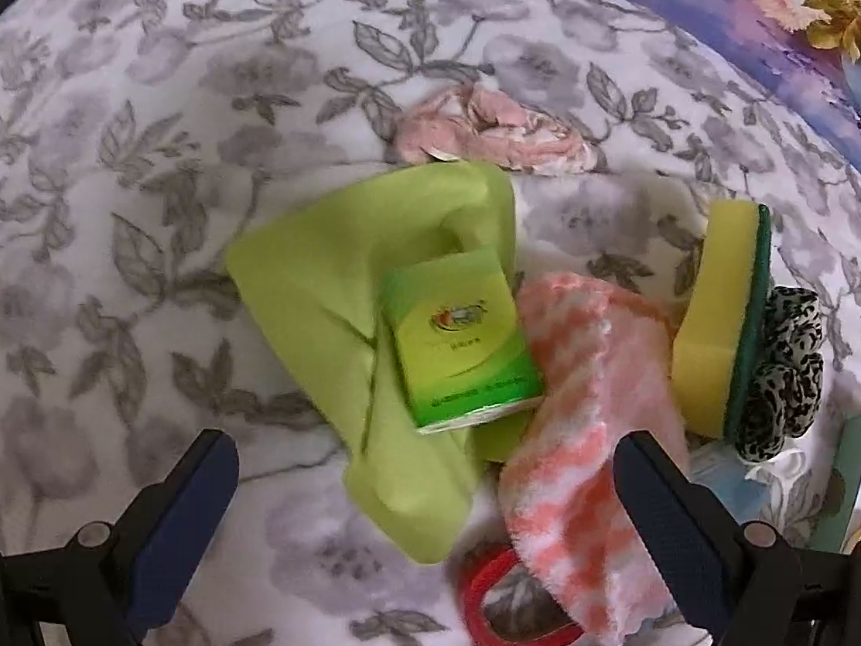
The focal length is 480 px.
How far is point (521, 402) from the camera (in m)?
0.162
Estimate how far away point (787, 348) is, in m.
0.168
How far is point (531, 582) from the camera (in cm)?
17.1
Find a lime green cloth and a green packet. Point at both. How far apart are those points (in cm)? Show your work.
Lime green cloth: pixel (310, 271), depth ≈ 19.9 cm
Green packet: pixel (465, 363), depth ≈ 16.4 cm
Offset in the image plane ≈ 7.1 cm
Depth offset = 19.9 - 16.4 = 3.5 cm
Distance = √(offset in the image plane² + depth offset²) = √(7.1² + 3.5²) = 7.9 cm
